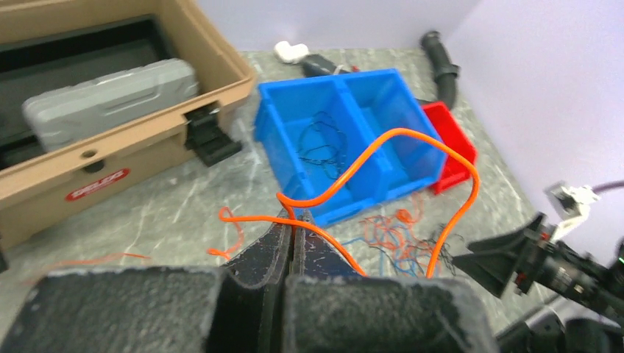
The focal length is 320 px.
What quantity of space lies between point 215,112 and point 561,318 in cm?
78.0

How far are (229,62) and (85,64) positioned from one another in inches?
8.05

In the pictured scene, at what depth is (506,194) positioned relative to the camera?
2.506ft

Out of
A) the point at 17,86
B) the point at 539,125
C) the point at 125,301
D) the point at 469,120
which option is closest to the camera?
the point at 125,301

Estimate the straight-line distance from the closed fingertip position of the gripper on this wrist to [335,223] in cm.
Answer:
43.3

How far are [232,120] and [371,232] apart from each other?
0.318m

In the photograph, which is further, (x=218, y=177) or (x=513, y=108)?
(x=513, y=108)

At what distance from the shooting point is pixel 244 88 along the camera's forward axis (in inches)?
16.43

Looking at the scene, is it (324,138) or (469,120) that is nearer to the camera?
(324,138)

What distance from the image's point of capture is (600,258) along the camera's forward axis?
0.709 metres

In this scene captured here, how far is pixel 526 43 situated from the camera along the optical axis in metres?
0.754

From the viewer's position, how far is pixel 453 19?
2.816 feet

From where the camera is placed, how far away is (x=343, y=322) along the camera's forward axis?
0.031 m

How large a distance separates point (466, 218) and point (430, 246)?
0.427ft

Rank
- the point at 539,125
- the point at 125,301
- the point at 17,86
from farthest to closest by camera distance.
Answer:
1. the point at 539,125
2. the point at 17,86
3. the point at 125,301

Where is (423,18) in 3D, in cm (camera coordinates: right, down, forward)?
(29.0, -41.3, 81.4)

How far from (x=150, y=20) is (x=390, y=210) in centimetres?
52.3

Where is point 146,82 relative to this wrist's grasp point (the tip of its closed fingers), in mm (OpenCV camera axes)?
(-206, -141, 257)

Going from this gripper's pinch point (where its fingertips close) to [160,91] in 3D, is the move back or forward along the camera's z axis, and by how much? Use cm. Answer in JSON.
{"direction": "forward", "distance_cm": 27.1}

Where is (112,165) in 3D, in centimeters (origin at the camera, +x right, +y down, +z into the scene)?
(-24.4, -1.6, 38.7)

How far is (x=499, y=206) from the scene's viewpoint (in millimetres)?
737

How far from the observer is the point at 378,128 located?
2.325 feet

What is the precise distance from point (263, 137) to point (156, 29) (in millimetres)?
232

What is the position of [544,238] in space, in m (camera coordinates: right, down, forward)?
(0.296, 0.076, 0.399)

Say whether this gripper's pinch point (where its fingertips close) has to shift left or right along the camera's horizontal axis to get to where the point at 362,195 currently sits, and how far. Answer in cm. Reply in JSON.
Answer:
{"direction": "right", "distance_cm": 9.9}

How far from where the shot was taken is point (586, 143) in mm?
688

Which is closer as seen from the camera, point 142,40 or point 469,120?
point 142,40
